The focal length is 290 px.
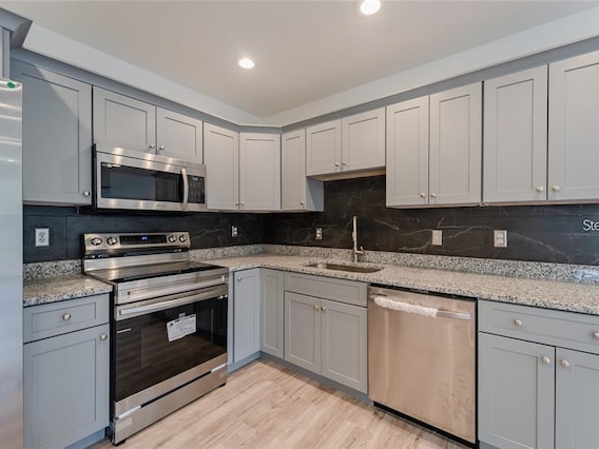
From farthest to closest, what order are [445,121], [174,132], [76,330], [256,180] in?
1. [256,180]
2. [174,132]
3. [445,121]
4. [76,330]

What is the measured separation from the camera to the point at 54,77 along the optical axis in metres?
1.82

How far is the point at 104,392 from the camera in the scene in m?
1.75

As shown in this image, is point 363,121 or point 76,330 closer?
point 76,330

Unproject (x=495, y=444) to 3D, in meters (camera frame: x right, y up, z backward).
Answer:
(1.08, -1.22, -1.56)

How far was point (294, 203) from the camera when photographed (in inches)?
117

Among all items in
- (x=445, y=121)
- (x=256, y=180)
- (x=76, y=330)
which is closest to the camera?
(x=76, y=330)

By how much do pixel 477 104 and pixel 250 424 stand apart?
262 centimetres

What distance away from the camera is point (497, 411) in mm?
1548

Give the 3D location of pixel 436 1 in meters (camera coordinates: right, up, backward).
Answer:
(0.82, 1.33, -1.69)

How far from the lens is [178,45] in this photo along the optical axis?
214 centimetres

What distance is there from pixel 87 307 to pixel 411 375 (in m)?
2.00

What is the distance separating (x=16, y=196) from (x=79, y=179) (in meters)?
0.68

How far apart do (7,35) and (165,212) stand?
139 cm

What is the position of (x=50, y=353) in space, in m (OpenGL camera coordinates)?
(-1.31, -0.68, -1.55)

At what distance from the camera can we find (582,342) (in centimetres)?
132

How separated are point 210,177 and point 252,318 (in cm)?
137

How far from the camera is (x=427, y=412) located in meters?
1.77

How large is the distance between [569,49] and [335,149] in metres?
1.62

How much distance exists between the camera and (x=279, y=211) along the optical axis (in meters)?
3.10

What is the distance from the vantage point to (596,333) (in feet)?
4.22

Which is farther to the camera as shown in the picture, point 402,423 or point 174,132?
point 174,132
